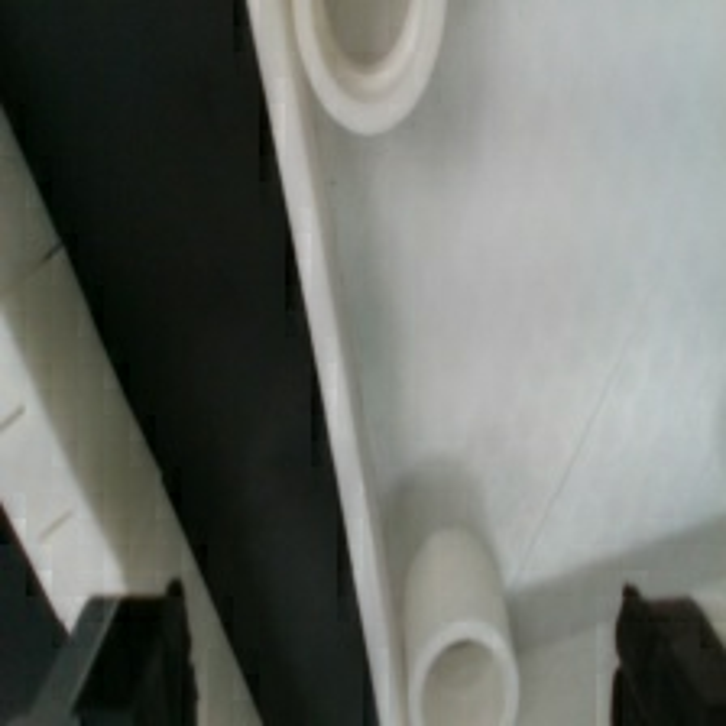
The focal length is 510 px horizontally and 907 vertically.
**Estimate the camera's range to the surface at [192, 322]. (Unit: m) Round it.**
0.16

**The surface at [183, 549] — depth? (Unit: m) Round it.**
0.17

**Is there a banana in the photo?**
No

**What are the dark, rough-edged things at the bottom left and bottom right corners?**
The gripper's fingers

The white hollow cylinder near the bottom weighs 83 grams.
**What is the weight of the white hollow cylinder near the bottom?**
83 grams

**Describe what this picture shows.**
A close view past two dark gripper fingers of a pale, rimmed surface with round, hollow white pieces on it, beside a dark strip and another pale object at the left.

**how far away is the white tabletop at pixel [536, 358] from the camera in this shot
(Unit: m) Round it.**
0.16

